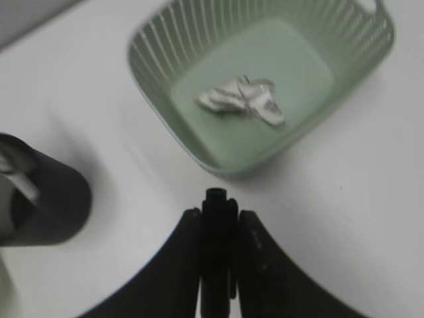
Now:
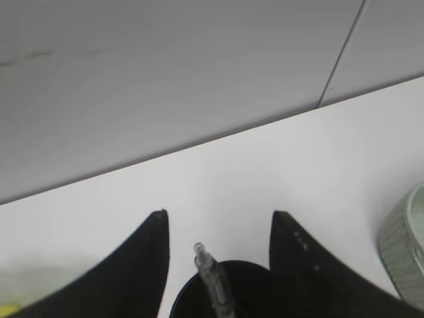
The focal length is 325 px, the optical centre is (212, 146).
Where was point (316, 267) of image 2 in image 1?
on the gripper
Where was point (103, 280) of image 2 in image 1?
on the gripper
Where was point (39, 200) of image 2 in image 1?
out of view
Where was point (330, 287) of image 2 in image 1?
on the gripper
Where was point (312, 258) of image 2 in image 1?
on the gripper
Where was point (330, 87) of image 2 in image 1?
out of view
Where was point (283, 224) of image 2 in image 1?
on the gripper
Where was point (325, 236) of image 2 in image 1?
[124, 108]
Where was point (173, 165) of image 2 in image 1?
out of view
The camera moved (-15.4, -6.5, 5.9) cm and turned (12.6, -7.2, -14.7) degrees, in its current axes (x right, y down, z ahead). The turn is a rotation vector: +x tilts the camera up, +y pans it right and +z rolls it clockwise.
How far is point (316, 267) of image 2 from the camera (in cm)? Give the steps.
In image 1: it moves with the camera, so can't triangulate
Depth: about 8.1 cm
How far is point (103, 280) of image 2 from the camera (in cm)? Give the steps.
In image 1: it moves with the camera, so can't triangulate
Depth: about 7.5 cm
